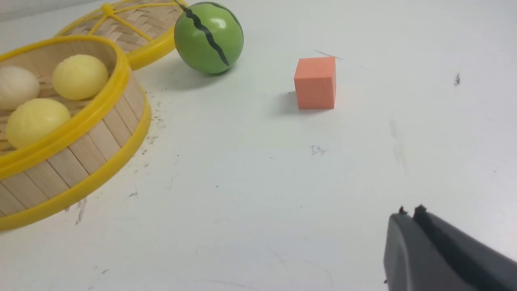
Spin the picture half a turn in its own plane. Which side of the striped watermelon ball is the orange cube near 315,75 on then, right or left?
Left.
Tap the striped watermelon ball on its right side, camera view. Does the striped watermelon ball end up farther or closer, relative to the orange cube near 315,75?
Farther.
